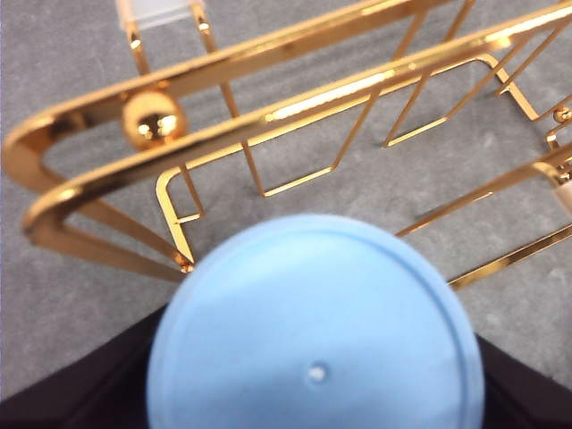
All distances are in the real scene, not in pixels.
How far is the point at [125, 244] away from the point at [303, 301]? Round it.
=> They're about 18cm apart.
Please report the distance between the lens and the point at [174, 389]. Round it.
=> 7cm.
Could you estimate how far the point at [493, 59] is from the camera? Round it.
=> Roughly 27cm from the viewpoint.
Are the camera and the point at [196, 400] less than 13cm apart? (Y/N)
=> Y
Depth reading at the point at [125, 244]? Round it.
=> That's 23cm.
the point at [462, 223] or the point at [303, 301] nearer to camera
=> The point at [303, 301] is closer to the camera.
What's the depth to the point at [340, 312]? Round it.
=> Close to 8cm.
